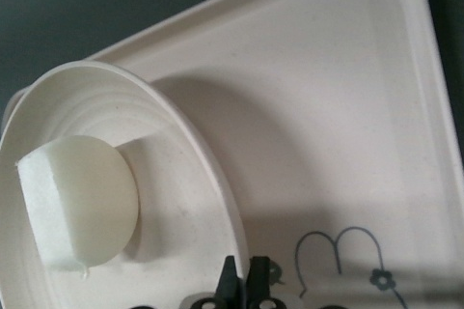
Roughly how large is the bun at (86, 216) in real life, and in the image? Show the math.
True size ≈ 6.4 cm
Edges: (66, 136), (98, 264)
Size in the image = √((98 − 66)² + (264 − 136)²) = 132 px
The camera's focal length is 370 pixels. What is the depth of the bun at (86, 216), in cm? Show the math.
Distance = focal length × true size ÷ size in the image = 370 × 6.4 ÷ 132 = 17.9 cm
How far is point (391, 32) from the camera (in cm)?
15.8
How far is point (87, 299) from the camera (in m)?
0.23
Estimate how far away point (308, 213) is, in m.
0.18
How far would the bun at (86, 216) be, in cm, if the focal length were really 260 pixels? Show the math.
Distance = focal length × true size ÷ size in the image = 260 × 6.4 ÷ 132 = 12.6 cm
